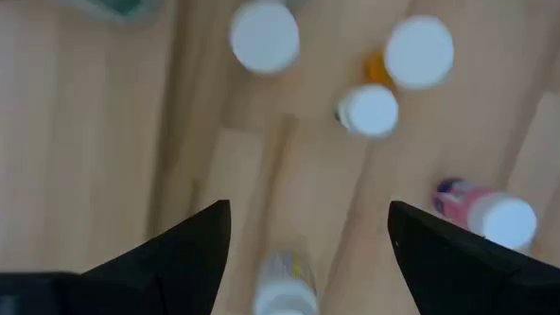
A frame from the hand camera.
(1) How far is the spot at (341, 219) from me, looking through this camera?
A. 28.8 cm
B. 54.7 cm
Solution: A.
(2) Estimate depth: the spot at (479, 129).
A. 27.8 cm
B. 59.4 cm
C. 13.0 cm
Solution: A.
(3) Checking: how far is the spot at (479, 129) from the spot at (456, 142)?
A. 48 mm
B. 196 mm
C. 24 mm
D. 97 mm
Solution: C.
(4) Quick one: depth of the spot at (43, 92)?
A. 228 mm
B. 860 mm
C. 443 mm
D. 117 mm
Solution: A.
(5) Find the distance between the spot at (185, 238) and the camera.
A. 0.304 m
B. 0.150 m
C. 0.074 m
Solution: C.
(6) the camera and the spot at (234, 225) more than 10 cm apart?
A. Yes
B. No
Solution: A.
